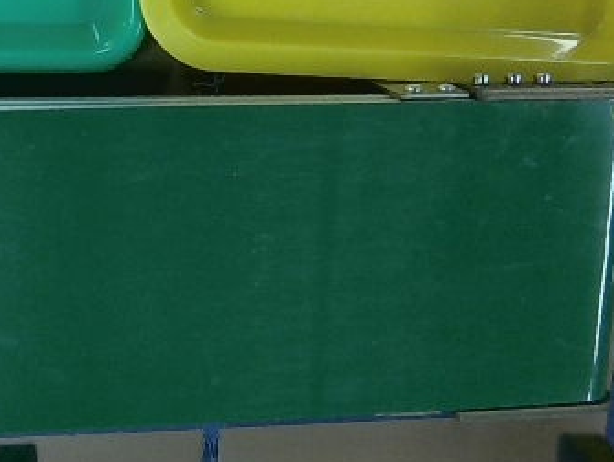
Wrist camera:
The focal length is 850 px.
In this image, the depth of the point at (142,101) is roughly 35.6 cm.
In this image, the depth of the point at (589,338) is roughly 42.6 cm.
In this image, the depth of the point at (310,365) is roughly 40.2 cm.
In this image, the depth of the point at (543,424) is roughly 52.2 cm.
